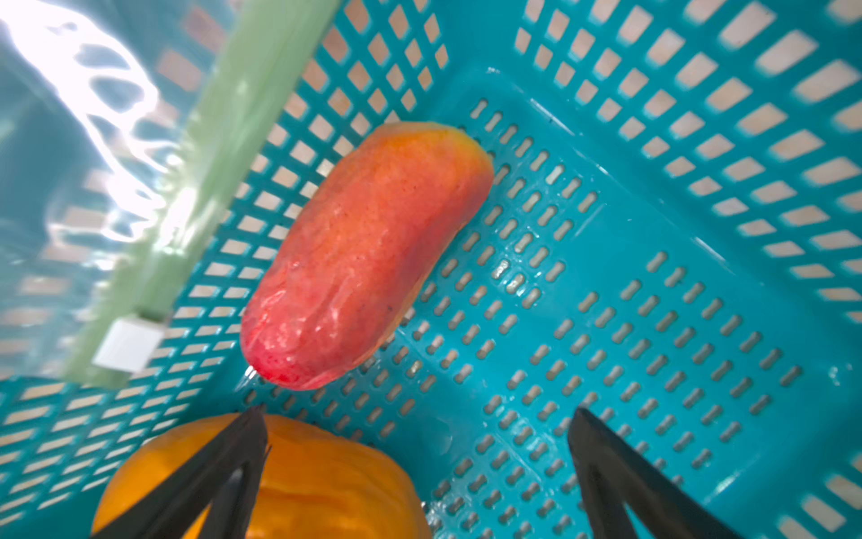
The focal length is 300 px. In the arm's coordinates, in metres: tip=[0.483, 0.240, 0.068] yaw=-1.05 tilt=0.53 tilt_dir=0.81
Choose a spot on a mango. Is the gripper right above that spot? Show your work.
Mango: at (402, 193)
Spot straight below the gripper: (439, 380)
Gap right in the picture ≈ -0.008 m
Gap up in the picture ≈ 0.072 m
Picture right, in the arm's axes = (cos(yaw), sin(yaw)) = (cos(-1.05), sin(-1.05)) = (0.498, -0.867)
Picture up, in the arm's axes = (-sin(yaw), cos(yaw)) = (0.867, 0.498)
Move = gap right × picture right + gap up × picture up = -0.008 × (0.498, -0.867) + 0.072 × (0.867, 0.498) = (0.058, 0.043) m
Target = tip + move = (0.483, 0.240) + (0.058, 0.043) = (0.541, 0.283) m
Length of the move = √(0.058² + 0.043²) = 0.072 m
Lined up (within 0.02 m)? 0.072 ≥ 0.02, so no
